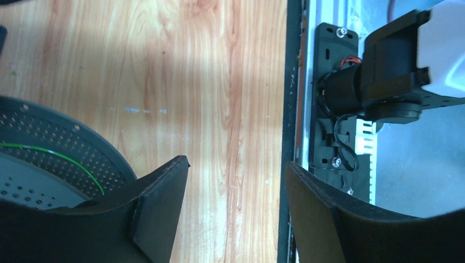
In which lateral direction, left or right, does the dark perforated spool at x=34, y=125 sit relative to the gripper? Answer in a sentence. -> With respect to the fingers, the dark perforated spool at x=34, y=125 is located on the left.
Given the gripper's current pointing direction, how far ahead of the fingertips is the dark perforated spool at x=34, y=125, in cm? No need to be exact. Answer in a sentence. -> Ignoring sideways offset, the dark perforated spool at x=34, y=125 is ahead of the fingertips along the gripper's axis by 2 cm.
